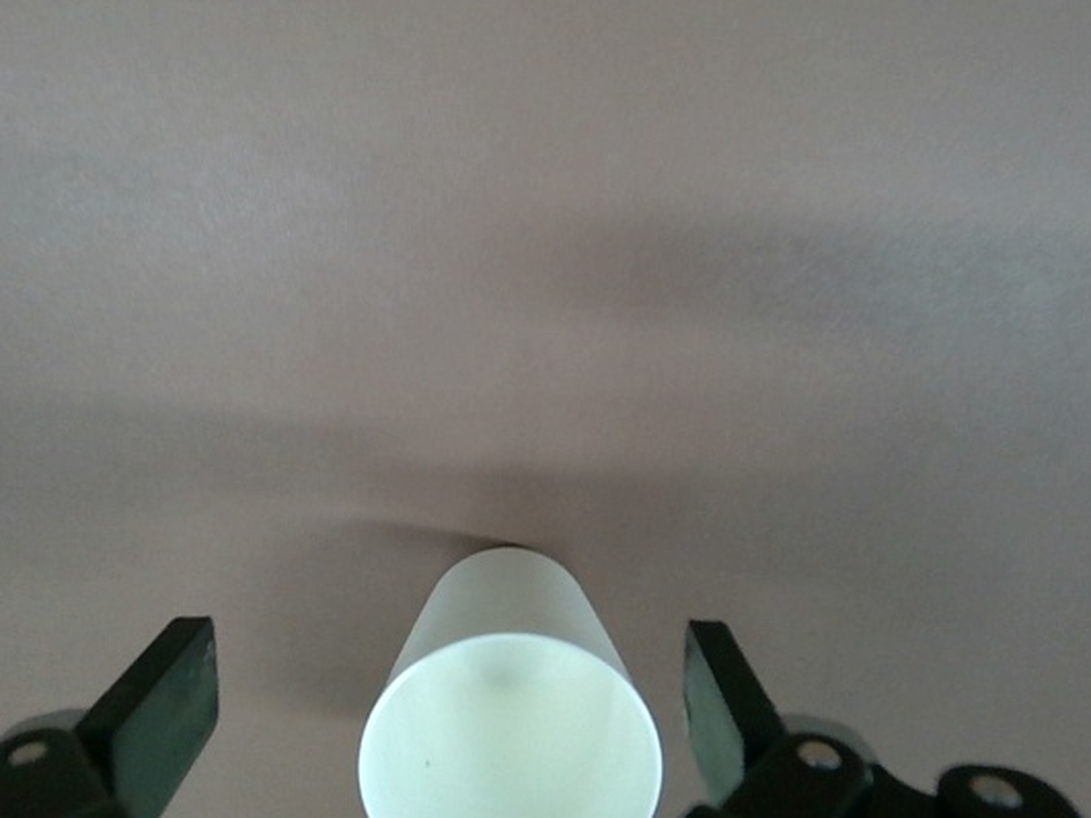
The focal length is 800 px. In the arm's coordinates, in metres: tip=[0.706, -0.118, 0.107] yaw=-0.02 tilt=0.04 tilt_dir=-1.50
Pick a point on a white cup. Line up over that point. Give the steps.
White cup: pixel (508, 726)
Spot straight below the gripper: (469, 501)
Error right in the image ≈ 0.011 m
Error up in the image ≈ -0.074 m
Image right, in the arm's axes = (cos(yaw), sin(yaw)) = (cos(-0.02), sin(-0.02)) = (1.000, -0.020)
Image up, in the arm's axes = (-sin(yaw), cos(yaw)) = (0.020, 1.000)
Move = error right · image right + error up · image up = 0.011 · (1.000, -0.020) + (-0.074) · (0.020, 1.000) = (0.010, -0.074) m
New position = tip + move = (0.706, -0.118) + (0.010, -0.074) = (0.716, -0.192) m
Length of the move = √(0.010² + (-0.074)²) = 0.075 m
Lined up already (within 0.02 m)? 0.075 ≥ 0.02, so no
